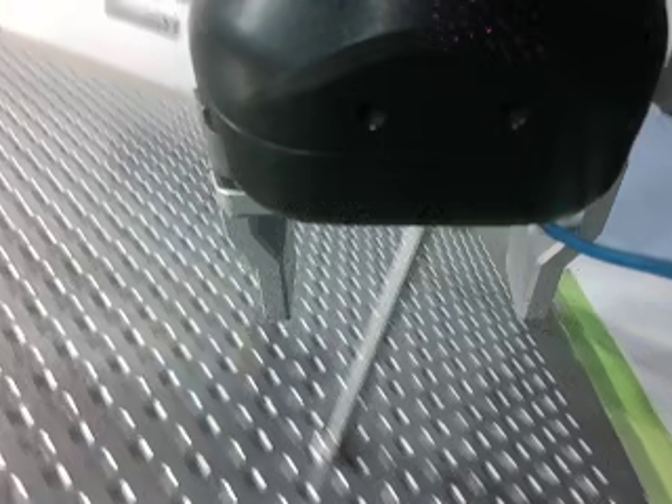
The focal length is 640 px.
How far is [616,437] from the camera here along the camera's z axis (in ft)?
1.094

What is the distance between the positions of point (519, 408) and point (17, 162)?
0.318 metres

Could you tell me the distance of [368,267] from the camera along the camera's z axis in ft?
1.391

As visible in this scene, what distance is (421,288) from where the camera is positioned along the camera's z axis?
422 millimetres

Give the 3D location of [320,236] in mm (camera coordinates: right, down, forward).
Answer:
(-11, -11, 445)

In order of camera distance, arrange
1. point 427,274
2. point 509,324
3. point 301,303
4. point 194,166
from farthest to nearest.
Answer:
1. point 194,166
2. point 427,274
3. point 509,324
4. point 301,303

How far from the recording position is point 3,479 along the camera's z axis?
0.192 meters

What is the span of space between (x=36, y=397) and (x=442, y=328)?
0.227 metres

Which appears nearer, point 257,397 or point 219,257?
point 257,397

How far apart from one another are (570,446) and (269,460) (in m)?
0.161

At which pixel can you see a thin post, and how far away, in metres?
[358,387], 0.242 metres

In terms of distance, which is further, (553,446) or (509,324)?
(509,324)

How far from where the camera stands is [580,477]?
28.9 centimetres

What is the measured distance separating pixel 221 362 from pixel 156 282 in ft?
0.210

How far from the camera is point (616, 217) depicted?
2.547 ft

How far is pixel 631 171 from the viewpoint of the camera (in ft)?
2.916

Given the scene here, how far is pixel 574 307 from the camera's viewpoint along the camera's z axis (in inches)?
19.30

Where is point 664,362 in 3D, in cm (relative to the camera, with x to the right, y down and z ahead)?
(24.4, 8.2, 46.5)
